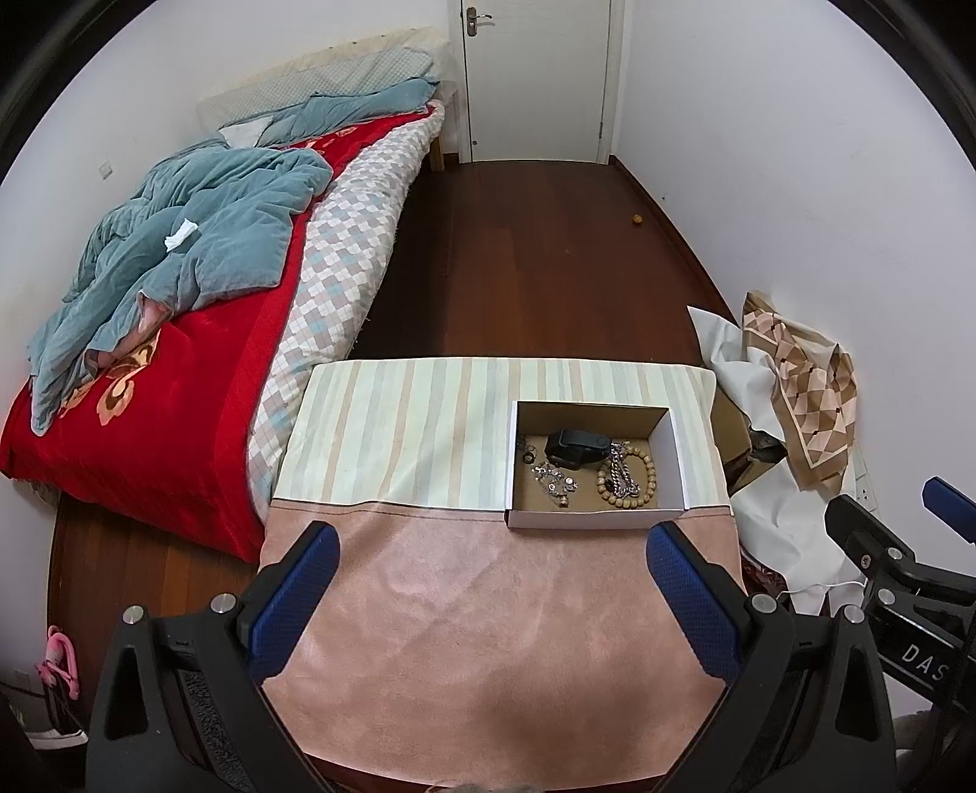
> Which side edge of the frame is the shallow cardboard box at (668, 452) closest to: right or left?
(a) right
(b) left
a
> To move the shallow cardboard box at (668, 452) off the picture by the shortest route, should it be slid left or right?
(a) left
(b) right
b
